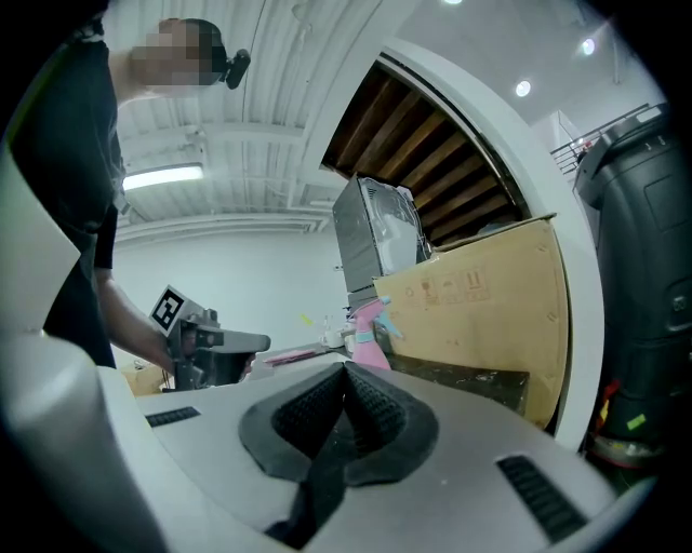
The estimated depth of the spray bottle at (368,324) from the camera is 27 cm.
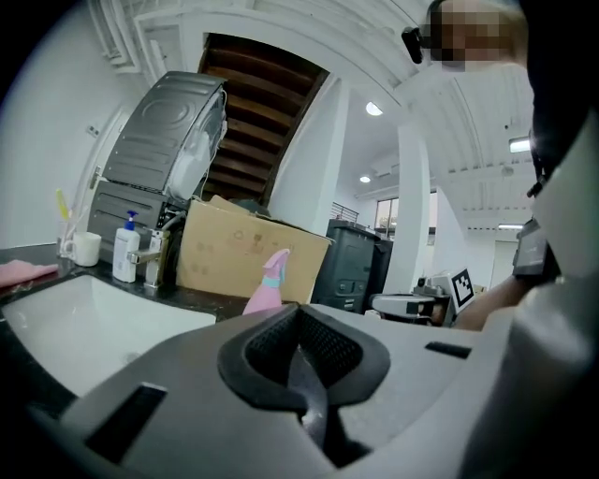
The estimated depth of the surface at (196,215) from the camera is 37 cm.
